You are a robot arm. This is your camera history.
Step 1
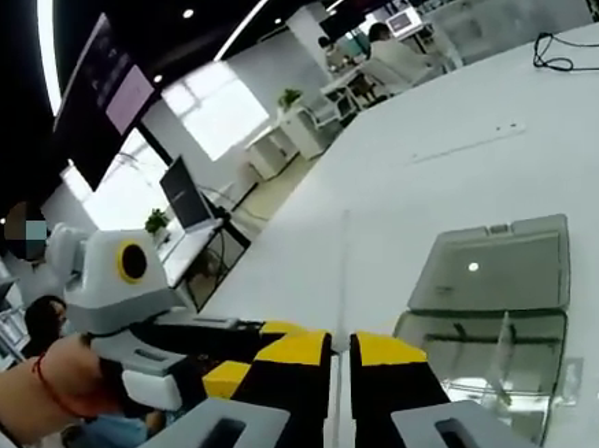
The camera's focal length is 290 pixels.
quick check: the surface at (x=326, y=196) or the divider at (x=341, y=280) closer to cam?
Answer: The divider at (x=341, y=280)
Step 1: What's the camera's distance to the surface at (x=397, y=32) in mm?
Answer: Roughly 2209 millimeters
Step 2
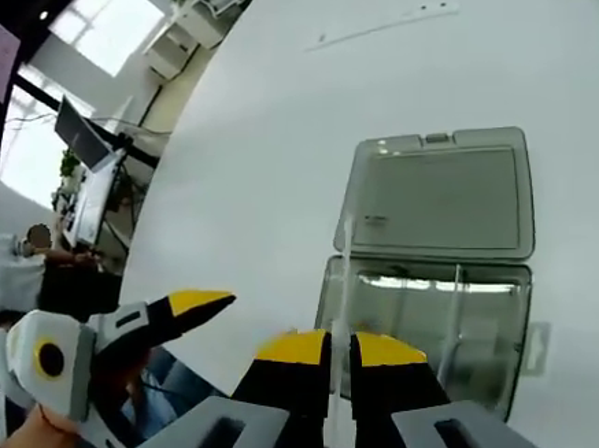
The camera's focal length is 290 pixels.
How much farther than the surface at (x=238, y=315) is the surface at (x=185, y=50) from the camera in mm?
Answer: Roughly 3586 millimeters
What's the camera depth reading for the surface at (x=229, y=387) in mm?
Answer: Roughly 323 millimeters
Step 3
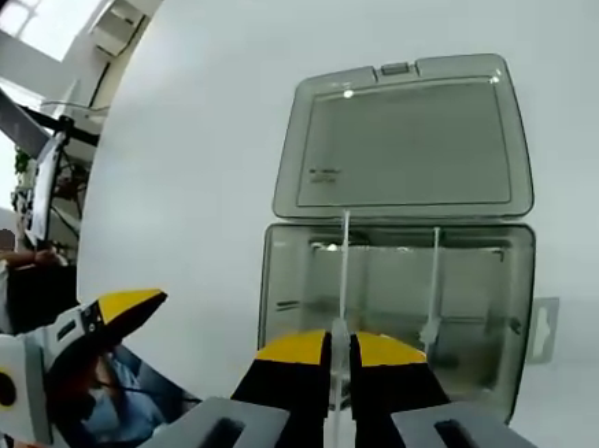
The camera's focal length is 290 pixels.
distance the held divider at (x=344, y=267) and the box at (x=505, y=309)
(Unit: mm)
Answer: Roughly 113 millimeters
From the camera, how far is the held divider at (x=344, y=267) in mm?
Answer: Roughly 200 millimeters
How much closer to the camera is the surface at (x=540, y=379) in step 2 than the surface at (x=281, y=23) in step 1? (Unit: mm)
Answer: 5009 millimeters
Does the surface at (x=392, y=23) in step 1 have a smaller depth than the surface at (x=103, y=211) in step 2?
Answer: No
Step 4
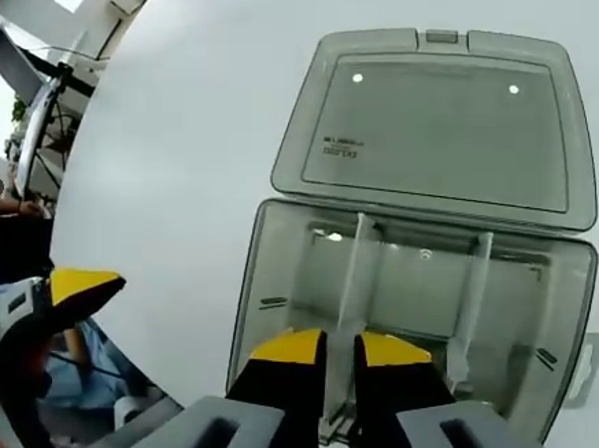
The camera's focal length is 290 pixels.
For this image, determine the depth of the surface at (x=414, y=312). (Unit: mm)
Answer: Roughly 143 millimeters
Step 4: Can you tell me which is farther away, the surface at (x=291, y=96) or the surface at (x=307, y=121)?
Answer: The surface at (x=291, y=96)
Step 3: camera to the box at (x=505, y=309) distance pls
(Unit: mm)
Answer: Roughly 142 millimeters
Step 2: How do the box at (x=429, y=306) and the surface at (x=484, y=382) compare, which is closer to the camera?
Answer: The surface at (x=484, y=382)
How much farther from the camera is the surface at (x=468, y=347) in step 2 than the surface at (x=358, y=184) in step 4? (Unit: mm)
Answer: 45 millimeters
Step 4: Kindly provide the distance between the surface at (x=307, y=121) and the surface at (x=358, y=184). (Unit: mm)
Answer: Roughly 50 millimeters
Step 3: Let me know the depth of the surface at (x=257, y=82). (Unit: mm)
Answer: Roughly 291 millimeters
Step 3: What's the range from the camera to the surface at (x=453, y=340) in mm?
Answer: Roughly 157 millimeters
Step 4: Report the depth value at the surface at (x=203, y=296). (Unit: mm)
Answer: Roughly 216 millimeters
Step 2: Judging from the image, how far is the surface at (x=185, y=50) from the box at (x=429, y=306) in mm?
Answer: Roughly 5155 millimeters
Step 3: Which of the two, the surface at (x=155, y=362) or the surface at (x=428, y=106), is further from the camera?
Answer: The surface at (x=155, y=362)
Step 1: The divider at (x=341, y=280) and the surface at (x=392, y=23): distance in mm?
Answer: Roughly 2763 millimeters
